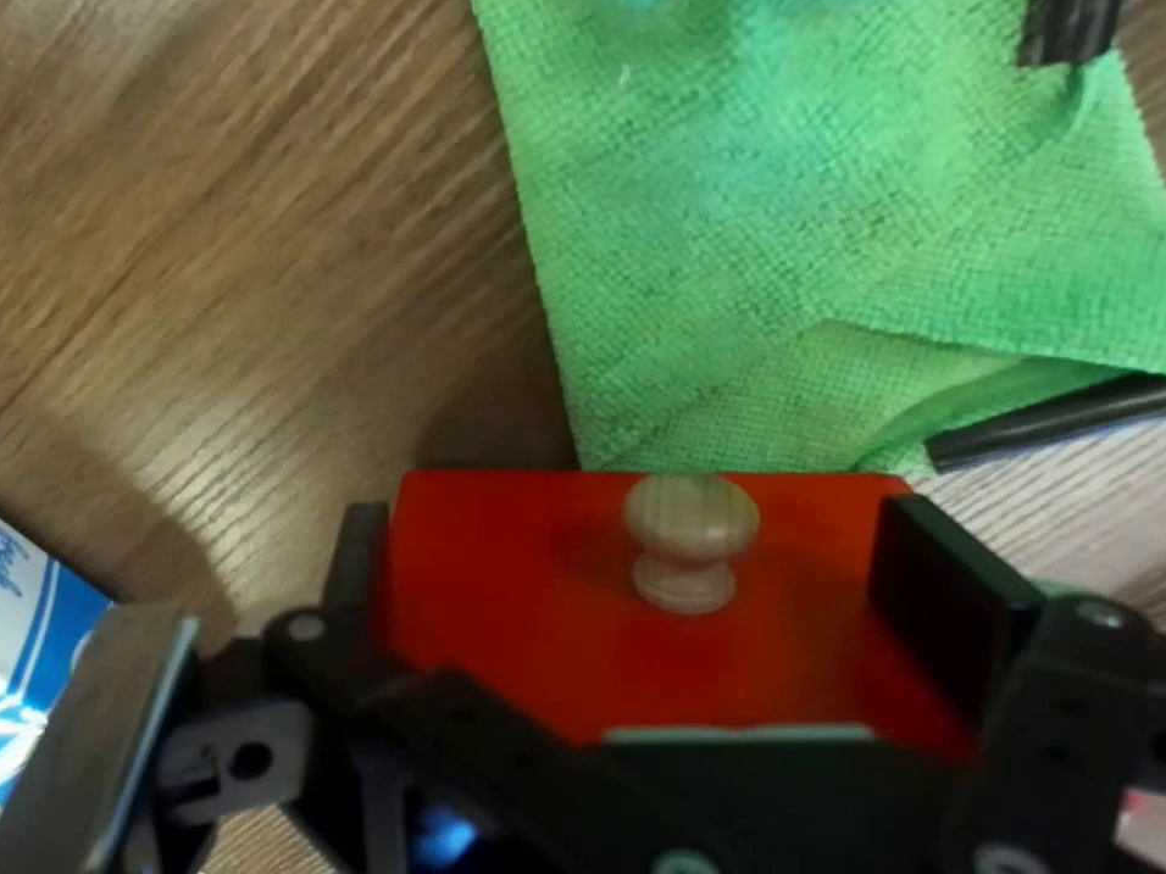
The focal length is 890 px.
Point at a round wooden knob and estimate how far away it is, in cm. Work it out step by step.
Position in the image: (689, 532)
Edges: (691, 474), (691, 614)
Size in the image = 614 - 474 = 140 px
Real size ≈ 2.6 cm
Distance = focal length · real size / size in the image = 890 · 2.6 / 140 = 16.5 cm
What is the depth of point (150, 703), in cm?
9.8
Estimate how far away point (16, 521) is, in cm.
23.3
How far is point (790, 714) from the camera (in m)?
0.139
